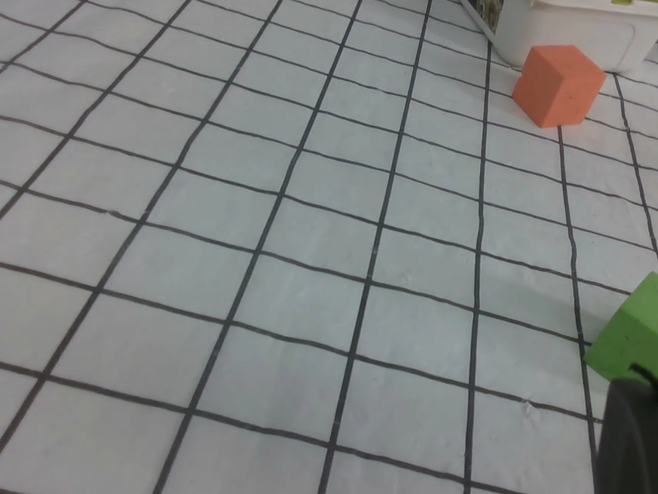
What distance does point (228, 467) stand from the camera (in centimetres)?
21.9

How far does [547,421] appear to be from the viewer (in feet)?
0.838

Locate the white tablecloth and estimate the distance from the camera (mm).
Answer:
(217, 226), 299 mm

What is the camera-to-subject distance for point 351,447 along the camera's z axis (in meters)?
0.232

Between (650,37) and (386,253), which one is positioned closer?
(386,253)

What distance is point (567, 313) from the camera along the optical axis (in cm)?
30.2

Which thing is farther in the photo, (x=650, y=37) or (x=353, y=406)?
(x=650, y=37)

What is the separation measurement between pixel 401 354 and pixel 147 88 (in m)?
0.202

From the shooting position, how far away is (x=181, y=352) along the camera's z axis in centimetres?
24.8

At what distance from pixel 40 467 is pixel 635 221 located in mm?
313

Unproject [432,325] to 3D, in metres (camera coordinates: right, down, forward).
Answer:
(0.043, 0.033, 0.280)

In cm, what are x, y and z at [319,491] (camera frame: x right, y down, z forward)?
(-0.3, 7.8, 21.8)

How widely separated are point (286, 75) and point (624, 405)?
13.31 inches

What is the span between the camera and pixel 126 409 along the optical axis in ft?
0.747

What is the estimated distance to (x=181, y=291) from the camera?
269mm

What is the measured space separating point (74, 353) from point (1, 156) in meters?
0.114

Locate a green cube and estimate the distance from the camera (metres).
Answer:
(653, 339), 0.253 metres

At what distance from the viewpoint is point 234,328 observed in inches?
10.26

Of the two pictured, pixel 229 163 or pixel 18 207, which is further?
pixel 229 163
